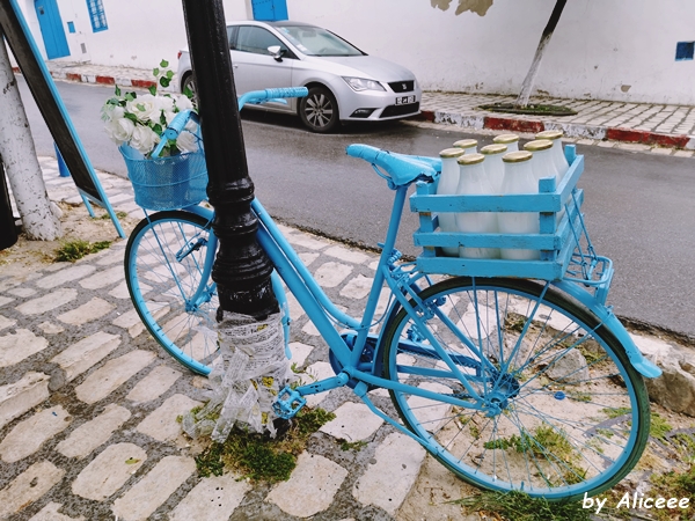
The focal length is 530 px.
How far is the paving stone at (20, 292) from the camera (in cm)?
357.4
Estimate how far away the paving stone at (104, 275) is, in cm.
375.4
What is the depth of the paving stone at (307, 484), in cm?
210.2
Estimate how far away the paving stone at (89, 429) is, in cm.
243.4
